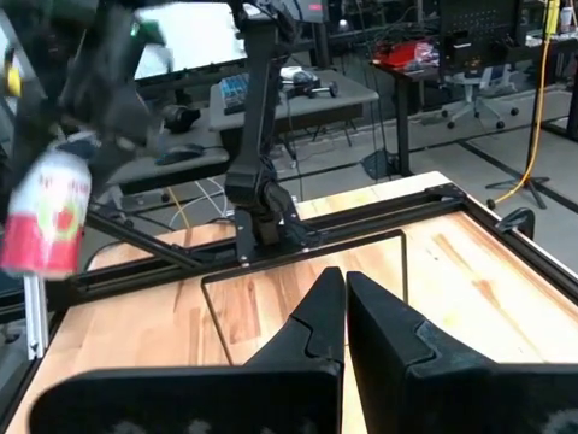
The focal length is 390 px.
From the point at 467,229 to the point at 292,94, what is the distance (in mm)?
676

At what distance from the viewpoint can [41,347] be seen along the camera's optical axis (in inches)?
23.70

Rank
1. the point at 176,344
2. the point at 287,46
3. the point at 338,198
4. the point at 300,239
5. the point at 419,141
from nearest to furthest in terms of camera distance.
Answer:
the point at 176,344 < the point at 287,46 < the point at 300,239 < the point at 338,198 < the point at 419,141

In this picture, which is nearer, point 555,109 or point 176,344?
point 176,344

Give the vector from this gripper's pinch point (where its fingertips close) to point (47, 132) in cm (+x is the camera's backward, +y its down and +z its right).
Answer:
(-28.4, -10.1, -25.2)

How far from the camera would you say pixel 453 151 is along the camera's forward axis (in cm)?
307.4

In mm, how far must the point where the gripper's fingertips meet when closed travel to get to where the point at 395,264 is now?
543

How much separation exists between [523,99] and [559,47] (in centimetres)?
130.1

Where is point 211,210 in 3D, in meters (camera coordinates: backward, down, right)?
(-2.840, -0.048, -0.549)

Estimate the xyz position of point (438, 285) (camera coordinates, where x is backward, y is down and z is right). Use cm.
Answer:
(-56.1, 10.0, 22.2)

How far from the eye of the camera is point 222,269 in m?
0.697

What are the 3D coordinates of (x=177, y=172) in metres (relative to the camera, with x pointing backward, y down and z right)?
(-1.046, -0.116, -0.290)

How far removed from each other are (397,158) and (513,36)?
1.074 m

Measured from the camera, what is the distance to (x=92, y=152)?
42.6 centimetres

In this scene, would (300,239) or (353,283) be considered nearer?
(353,283)

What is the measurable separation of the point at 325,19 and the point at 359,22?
8.609 ft

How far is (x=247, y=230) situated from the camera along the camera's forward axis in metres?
0.739

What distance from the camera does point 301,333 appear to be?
68mm

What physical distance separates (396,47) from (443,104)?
124.1 centimetres

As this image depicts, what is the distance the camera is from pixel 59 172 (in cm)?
40.3

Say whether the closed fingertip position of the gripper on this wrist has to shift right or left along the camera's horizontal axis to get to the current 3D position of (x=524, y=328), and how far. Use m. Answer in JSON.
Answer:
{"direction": "right", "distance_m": 0.275}

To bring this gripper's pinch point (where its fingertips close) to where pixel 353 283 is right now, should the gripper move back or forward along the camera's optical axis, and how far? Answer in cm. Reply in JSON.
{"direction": "back", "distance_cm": 1.7}

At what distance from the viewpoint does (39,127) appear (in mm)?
387

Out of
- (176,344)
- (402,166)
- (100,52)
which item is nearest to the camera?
(100,52)

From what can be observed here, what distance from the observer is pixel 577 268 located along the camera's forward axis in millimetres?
1692

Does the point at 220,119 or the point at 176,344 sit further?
the point at 220,119

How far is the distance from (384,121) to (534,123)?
4.685 ft
